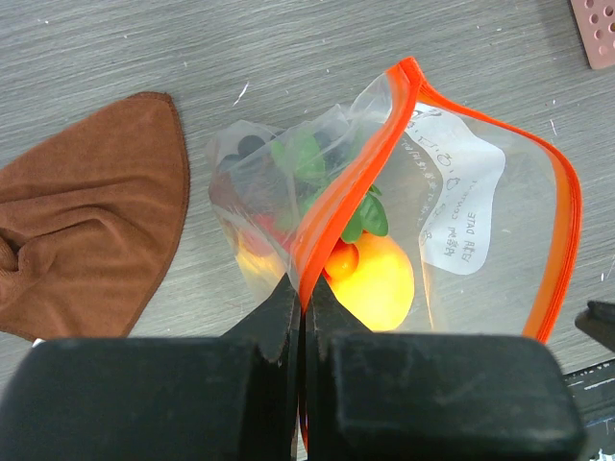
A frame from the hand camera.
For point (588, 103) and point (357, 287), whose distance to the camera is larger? Point (588, 103), by depth.
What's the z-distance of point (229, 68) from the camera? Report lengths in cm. About 34.3 centimetres from the camera.
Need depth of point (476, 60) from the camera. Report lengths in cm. I'd estimate 36.3 centimetres.
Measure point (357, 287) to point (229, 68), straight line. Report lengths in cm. I get 23.3 centimetres.
